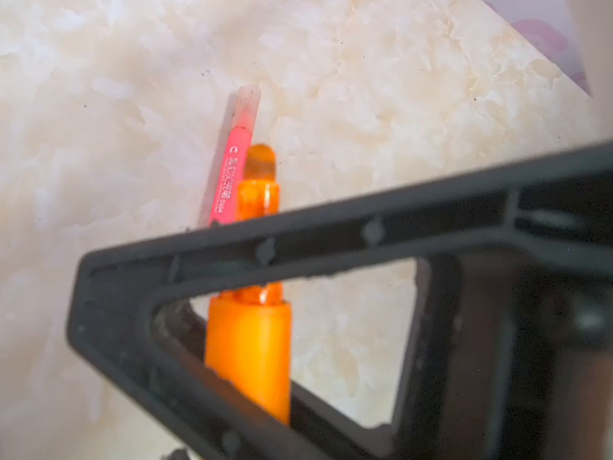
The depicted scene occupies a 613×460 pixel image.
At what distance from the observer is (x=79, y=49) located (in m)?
0.26

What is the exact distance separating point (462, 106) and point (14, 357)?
36.5cm

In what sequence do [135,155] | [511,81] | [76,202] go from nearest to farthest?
1. [76,202]
2. [135,155]
3. [511,81]

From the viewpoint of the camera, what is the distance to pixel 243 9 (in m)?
0.33

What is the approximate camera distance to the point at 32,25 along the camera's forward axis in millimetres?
248

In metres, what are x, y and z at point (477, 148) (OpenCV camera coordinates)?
(0.130, -0.060, 0.368)

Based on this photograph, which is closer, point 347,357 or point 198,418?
point 198,418

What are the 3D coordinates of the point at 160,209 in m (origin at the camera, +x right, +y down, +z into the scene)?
(-0.086, -0.011, 0.236)

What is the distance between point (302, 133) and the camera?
0.30 meters

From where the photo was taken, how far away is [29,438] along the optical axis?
17.0 centimetres

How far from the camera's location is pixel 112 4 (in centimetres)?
28.0

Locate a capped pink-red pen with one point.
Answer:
(232, 170)

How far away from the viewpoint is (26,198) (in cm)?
20.7

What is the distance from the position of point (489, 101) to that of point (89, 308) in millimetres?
402

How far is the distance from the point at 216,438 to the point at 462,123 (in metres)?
0.36

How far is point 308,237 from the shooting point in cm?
6.1

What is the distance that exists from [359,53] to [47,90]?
240 millimetres

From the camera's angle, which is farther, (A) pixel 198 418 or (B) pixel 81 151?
(B) pixel 81 151
